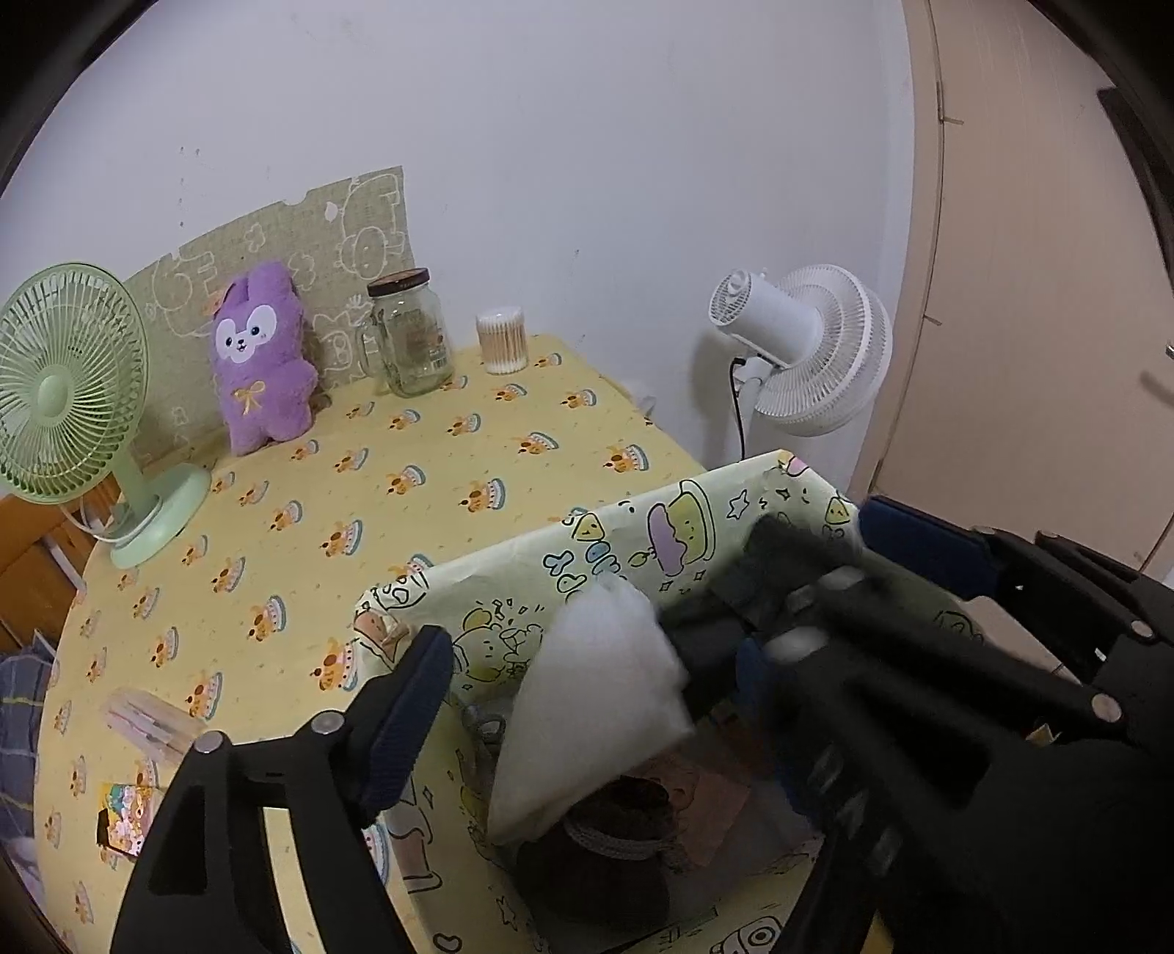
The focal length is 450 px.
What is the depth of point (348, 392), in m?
0.520
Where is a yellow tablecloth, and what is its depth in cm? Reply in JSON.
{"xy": [412, 470], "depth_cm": 37.4}
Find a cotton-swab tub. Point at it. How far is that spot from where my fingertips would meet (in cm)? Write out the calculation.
Where the fingertips would meet: at (591, 630), depth: about 13.1 cm
Cotton-swab tub: at (503, 342), depth: about 49.6 cm
Ahead = object depth - fingertip depth = 49.6 - 13.1 = 36.5 cm
Right of the fingertips: about -10.3 cm
Down from the fingertips: about -23.4 cm
Distance = sqrt(ahead^2 + right^2 + down^2) = sqrt(36.5^2 + (-10.3)^2 + (-23.4)^2) = 44.6 cm
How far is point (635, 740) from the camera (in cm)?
13.2
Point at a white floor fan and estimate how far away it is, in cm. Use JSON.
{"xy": [808, 346], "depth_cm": 58.0}
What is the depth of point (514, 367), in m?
0.519
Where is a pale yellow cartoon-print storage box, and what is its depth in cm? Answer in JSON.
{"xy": [661, 514], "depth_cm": 17.9}
